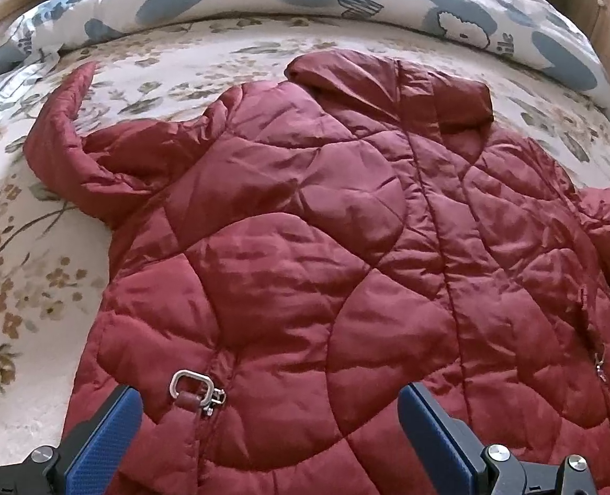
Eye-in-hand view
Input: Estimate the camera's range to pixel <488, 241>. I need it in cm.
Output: The depth is 26 cm.
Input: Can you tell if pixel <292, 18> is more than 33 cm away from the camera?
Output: yep
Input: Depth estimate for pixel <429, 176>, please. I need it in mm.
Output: 297 mm from the camera.
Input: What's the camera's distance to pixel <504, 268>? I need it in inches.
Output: I'd say 10 in.
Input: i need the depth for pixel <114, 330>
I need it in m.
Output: Pixel <114, 330> sits about 0.19 m away.
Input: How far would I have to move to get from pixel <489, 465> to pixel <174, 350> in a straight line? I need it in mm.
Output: About 184 mm.
